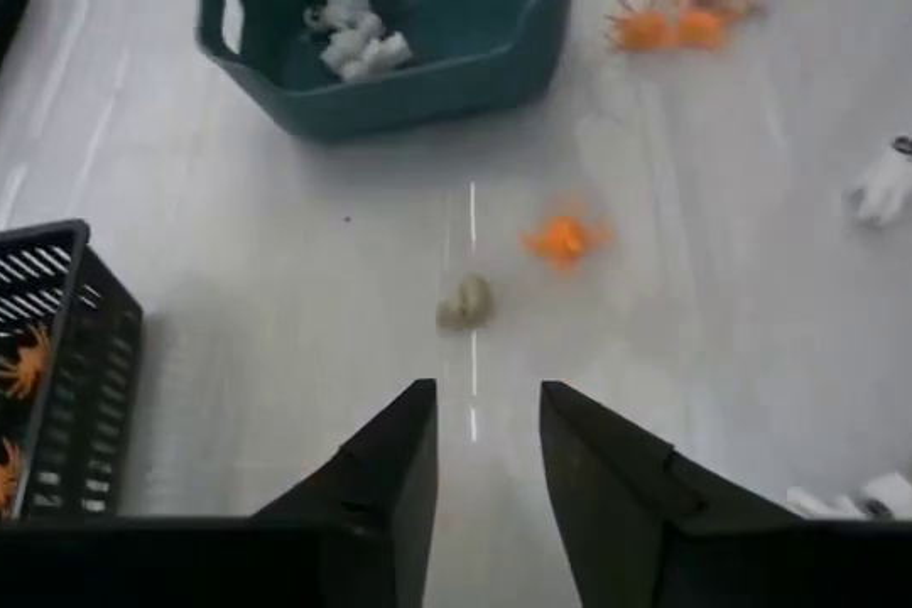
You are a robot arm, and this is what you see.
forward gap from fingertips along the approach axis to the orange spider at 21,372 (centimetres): 12
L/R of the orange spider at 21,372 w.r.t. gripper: left
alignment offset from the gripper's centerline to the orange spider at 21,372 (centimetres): 19 left, 5 down
